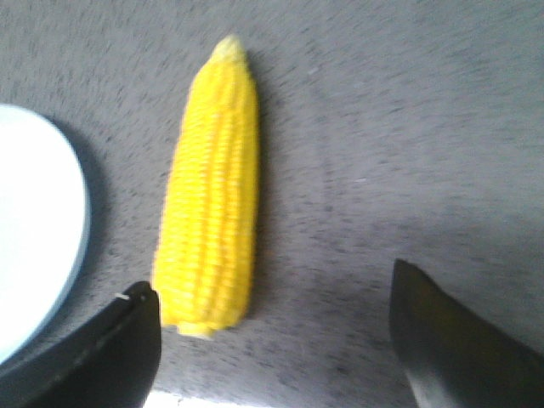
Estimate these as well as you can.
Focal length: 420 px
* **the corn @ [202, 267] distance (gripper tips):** 0.09 metres.
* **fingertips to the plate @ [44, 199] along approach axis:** 0.16 metres.
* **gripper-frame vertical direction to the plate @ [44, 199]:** Down.
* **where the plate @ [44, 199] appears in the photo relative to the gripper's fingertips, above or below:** Above.
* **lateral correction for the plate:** Left.
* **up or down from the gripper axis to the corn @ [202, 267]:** Down.
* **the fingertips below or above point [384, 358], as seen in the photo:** Above.
